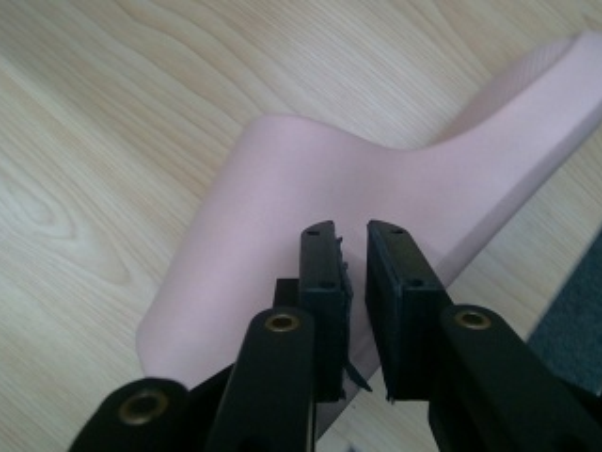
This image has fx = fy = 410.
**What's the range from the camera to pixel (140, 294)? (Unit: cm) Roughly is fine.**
About 21 cm

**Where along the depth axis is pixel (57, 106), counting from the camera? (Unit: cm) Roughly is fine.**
About 22 cm

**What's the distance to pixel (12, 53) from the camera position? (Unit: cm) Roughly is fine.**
About 23 cm

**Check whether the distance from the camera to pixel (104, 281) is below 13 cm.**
No

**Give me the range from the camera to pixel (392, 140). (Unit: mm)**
About 226 mm

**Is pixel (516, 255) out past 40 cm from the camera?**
No

